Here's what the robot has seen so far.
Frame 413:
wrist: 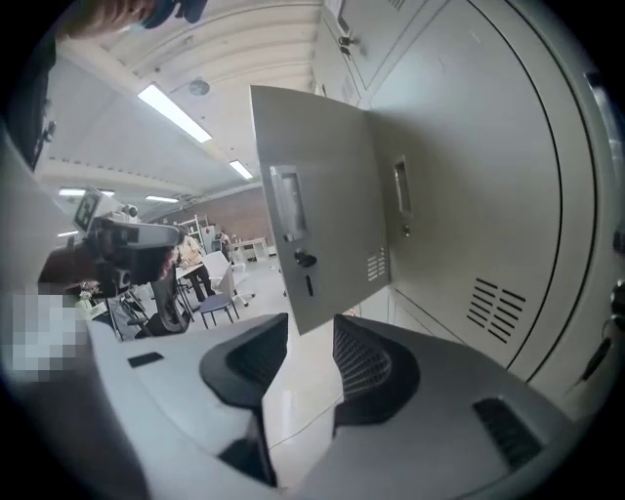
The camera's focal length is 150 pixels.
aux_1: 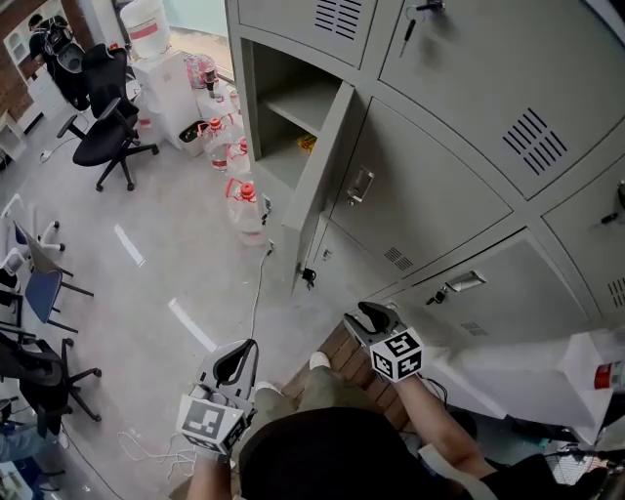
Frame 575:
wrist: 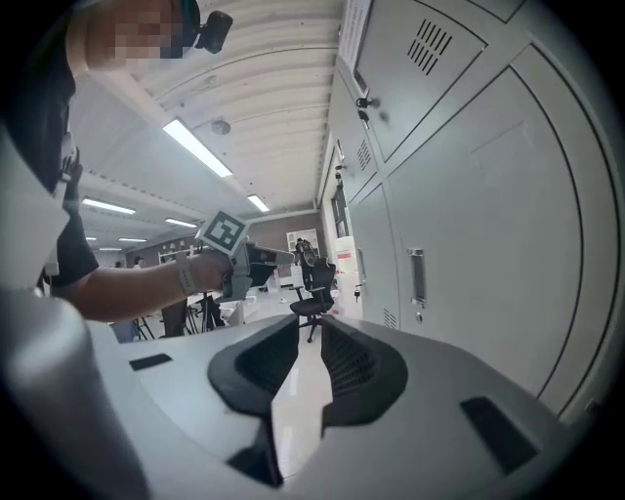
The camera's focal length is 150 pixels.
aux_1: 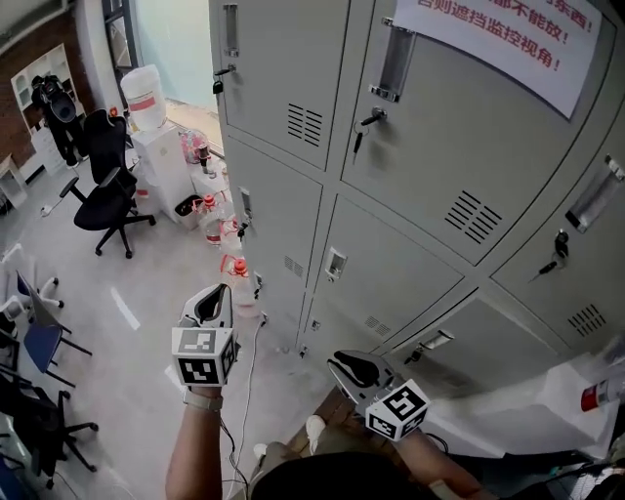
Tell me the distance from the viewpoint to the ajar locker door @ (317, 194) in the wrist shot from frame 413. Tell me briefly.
About 8.8 inches from the camera.
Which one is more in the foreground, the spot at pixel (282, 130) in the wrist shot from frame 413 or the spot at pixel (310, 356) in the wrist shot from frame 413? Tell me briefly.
The spot at pixel (282, 130) in the wrist shot from frame 413 is nearer.
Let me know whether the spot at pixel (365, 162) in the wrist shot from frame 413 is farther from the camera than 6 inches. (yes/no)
yes
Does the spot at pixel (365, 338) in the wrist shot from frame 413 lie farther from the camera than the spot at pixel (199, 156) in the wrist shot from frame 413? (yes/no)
no
